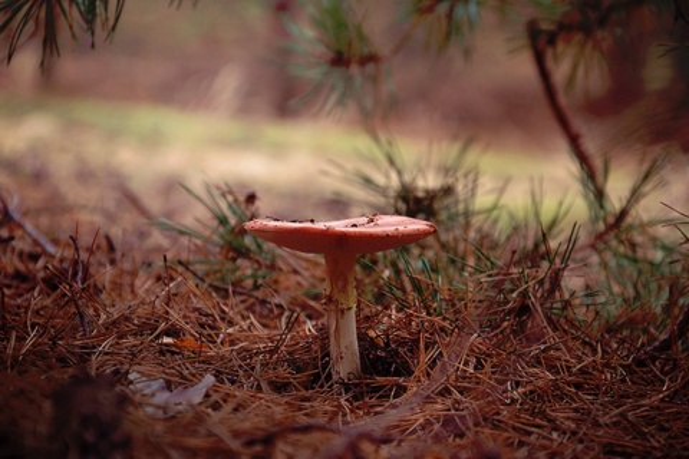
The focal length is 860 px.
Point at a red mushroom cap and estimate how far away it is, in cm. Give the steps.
Position in the image: (343, 234)
Edges: (249, 231), (435, 230)
Size in pixels = √((435 − 249)² + (231 − 230)²) = 186 px
Real size ≈ 12.8 cm
Distance = focal length × real size ÷ size in pixels = 860 × 12.8 ÷ 186 = 59.2 cm
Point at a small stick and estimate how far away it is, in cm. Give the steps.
Position in the image: (559, 105)
Edges: (528, 22), (599, 201)
Size in pixels = √((599 − 528)² + (201 − 22)²) = 193 px
Real size ≈ 20.4 cm
Distance = focal length × real size ÷ size in pixels = 860 × 20.4 ÷ 193 = 90.9 cm
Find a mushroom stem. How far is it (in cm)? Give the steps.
Position in the image: (342, 314)
Edges: (338, 253), (345, 379)
Size in pixels = √((345 − 338)² + (379 − 253)²) = 126 px
Real size ≈ 9.2 cm
Distance = focal length × real size ÷ size in pixels = 860 × 9.2 ÷ 126 = 62.8 cm
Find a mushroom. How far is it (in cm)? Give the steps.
Position in the image: (342, 267)
Edges: (342, 220), (342, 377)
Size in pixels = 377 − 220 = 157 px
Real size ≈ 11.2 cm
Distance = focal length × real size ÷ size in pixels = 860 × 11.2 ÷ 157 = 61.4 cm
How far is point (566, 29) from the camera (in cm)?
87.8
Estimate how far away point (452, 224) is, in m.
0.905
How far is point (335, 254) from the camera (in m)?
0.629
